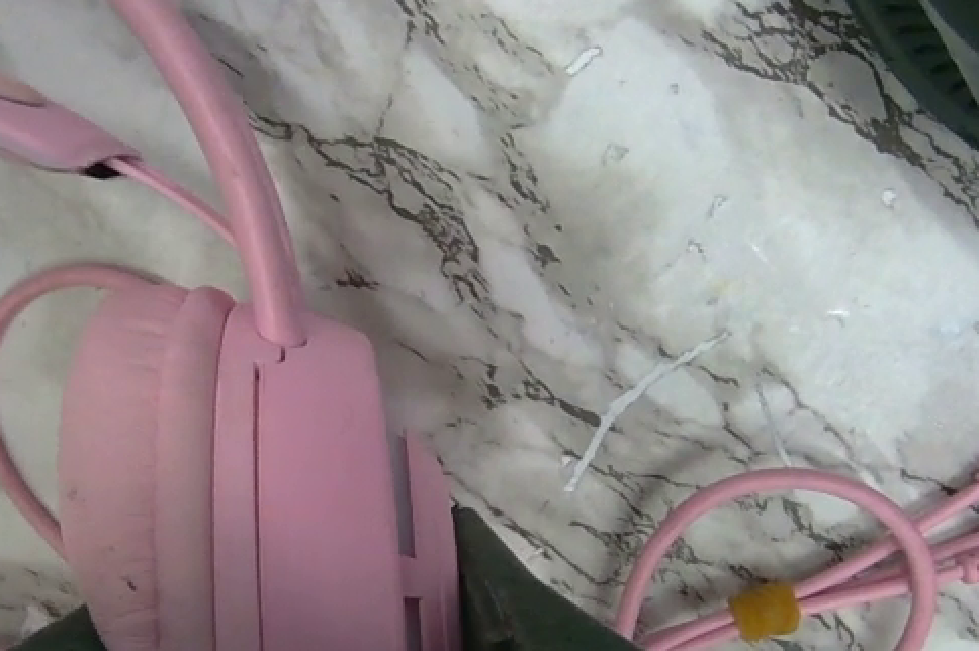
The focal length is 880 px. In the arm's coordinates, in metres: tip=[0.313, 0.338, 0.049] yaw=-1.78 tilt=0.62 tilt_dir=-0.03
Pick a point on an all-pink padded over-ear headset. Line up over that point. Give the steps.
All-pink padded over-ear headset: at (247, 528)
Spot straight below the gripper: (344, 525)
Offset right in the image ≈ -0.001 m
Offset up in the image ≈ 0.021 m
Image right, in the arm's axes = (cos(yaw), sin(yaw)) = (cos(-1.78), sin(-1.78)) = (-0.208, -0.978)
Image up, in the arm's axes = (-sin(yaw), cos(yaw)) = (0.978, -0.208)
Move = offset right × image right + offset up × image up = -0.001 × (-0.208, -0.978) + 0.021 × (0.978, -0.208) = (0.021, -0.003) m
Goal = tip + move = (0.313, 0.338) + (0.021, -0.003) = (0.334, 0.335) m
Length of the move = √(0.021² + (-0.003)²) = 0.021 m
Lined up already (within 0.02 m)? 0.021 ≥ 0.02, so no
